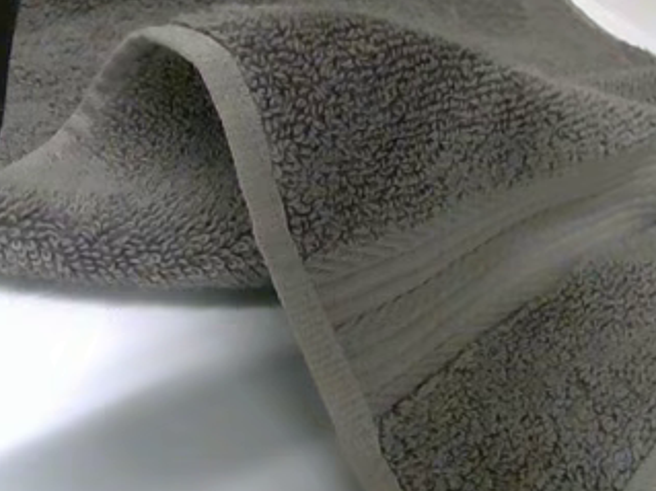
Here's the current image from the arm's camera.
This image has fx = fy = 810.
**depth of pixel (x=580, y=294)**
It's roughly 24.1 cm from the lens.

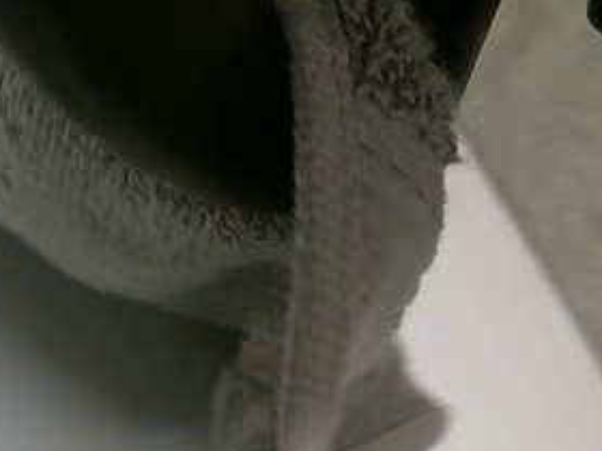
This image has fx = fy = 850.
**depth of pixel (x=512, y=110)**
It's roughly 70.8 cm from the lens.

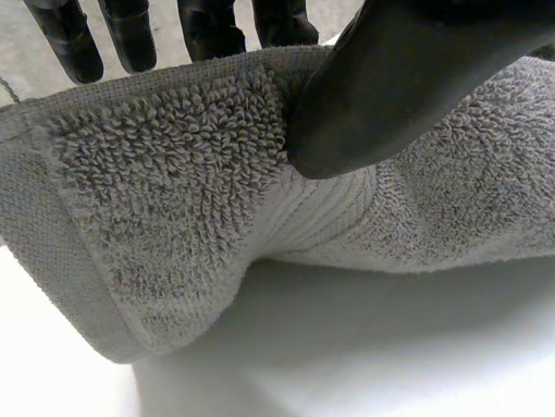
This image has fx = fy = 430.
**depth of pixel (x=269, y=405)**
It's roughly 23.2 cm from the lens.

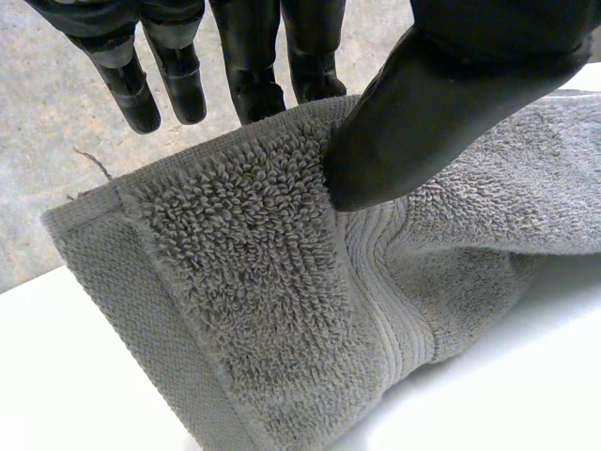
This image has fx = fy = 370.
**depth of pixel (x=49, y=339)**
It's roughly 40.1 cm from the lens.

